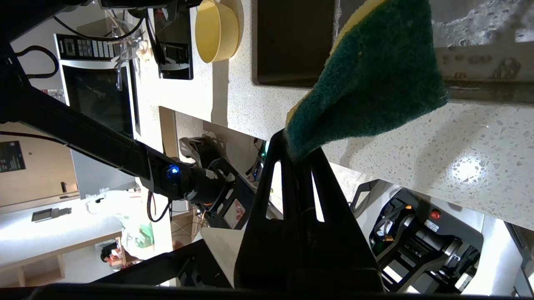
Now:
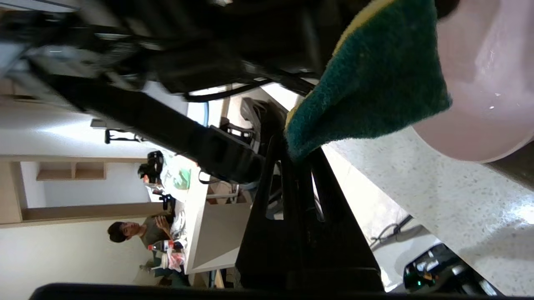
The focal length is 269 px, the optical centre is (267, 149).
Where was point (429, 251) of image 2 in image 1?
[381, 215]
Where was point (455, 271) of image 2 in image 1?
[407, 223]
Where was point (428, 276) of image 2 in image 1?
[389, 238]
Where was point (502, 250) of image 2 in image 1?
[358, 145]
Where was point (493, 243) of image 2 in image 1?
[352, 143]
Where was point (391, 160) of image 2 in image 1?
[282, 120]
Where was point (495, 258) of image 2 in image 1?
[357, 153]
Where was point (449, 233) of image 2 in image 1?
[330, 153]
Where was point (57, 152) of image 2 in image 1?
out of view
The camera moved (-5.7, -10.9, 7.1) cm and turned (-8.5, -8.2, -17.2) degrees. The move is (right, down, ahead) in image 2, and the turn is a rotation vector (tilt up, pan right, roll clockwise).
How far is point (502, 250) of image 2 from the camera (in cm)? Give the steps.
Match in image 1: (358, 145)
Lens distortion: small
With the camera's turn undone = (358, 145) rotated by (8.5, 8.2, 17.2) degrees = (407, 139)
Shift in y = 139 − 250 = -111 px
Pixels from centre = 139 − 149 = -10 px
Depth = (focal length × move down − pixels from centre × move ahead) / shift = (269 × (-10.9) − (-10) × 7.1) / (-111) = (-2932.1 − (-71)) / (-111) = -2861.1 / (-111) = 25.8 cm
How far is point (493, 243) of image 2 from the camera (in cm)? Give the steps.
Match in image 1: (352, 143)
Lens distortion: small
With the camera's turn undone = (352, 143) rotated by (8.5, 8.2, 17.2) degrees = (401, 135)
Shift in y = 135 − 243 = -108 px
Pixels from centre = 135 − 149 = -14 px
Depth = (focal length × move down − pixels from centre × move ahead) / shift = (269 × (-10.9) − (-14) × 7.1) / (-108) = (-2932.1 − (-99.4)) / (-108) = -2832.7 / (-108) = 26.2 cm
